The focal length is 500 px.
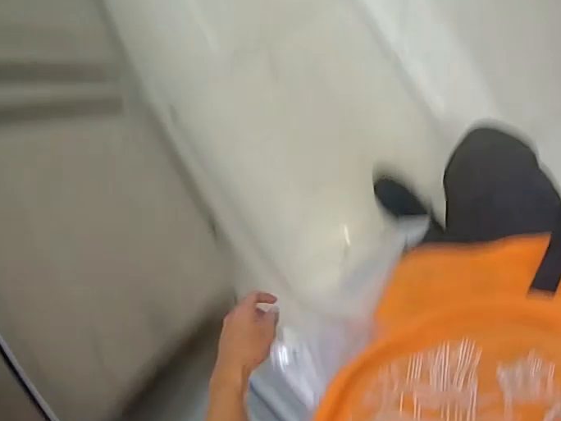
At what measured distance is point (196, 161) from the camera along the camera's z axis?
56.47 inches

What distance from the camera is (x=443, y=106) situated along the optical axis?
120.0 cm

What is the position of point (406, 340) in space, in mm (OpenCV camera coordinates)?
(95, 102, 373)

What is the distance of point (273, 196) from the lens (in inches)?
54.36

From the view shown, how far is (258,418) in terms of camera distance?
1.24 metres

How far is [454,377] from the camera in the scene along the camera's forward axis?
30.4cm

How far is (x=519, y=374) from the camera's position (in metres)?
0.27

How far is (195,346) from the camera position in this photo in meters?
1.03

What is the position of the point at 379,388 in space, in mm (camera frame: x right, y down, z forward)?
(67, 129, 344)

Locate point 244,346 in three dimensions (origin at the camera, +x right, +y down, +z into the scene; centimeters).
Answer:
(-4.8, 16.1, 59.2)

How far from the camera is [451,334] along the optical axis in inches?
13.95

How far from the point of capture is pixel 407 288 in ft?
1.49
